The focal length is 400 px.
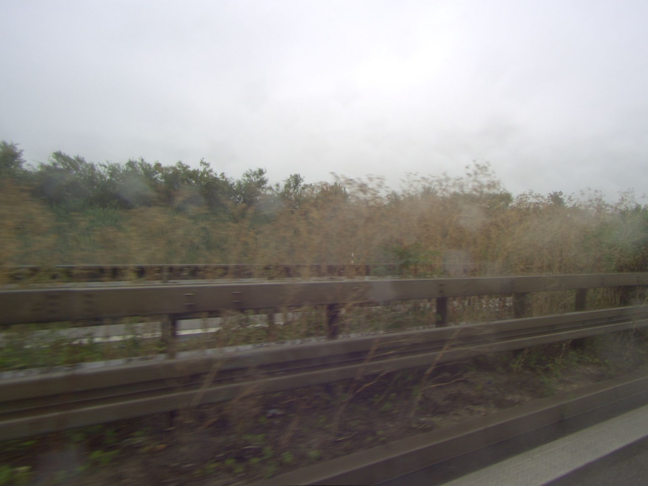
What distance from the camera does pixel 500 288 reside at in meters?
4.31

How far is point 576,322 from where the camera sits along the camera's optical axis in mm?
4986

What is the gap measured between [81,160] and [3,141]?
4.25 meters

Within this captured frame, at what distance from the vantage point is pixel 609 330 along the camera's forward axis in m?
5.88

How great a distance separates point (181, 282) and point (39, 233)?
97 centimetres

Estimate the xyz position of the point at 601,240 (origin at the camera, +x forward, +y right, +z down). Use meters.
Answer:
(5.58, 3.91, -0.03)

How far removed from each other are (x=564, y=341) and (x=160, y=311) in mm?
5085

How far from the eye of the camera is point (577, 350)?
17.2 feet

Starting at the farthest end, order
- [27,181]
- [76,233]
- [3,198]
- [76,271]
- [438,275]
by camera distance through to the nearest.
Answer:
[27,181]
[438,275]
[76,233]
[76,271]
[3,198]

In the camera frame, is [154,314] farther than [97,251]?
No

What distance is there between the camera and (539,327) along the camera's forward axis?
447 centimetres

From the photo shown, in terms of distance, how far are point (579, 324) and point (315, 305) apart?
3.69 m

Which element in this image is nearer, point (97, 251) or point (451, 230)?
point (97, 251)

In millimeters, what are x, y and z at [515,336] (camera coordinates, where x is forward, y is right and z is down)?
(4238, 2048, 964)

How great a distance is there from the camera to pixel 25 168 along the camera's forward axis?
2416cm

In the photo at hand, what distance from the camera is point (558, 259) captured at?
17.4 feet

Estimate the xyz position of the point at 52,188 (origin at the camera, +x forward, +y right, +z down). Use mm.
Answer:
(24568, -16614, -3198)

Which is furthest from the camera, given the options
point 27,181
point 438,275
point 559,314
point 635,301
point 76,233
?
point 27,181

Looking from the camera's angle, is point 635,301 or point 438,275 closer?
point 438,275

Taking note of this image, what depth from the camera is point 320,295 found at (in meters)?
3.18

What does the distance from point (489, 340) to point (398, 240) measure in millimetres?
1463

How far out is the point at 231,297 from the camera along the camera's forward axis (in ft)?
9.24

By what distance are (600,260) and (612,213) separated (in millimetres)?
1101
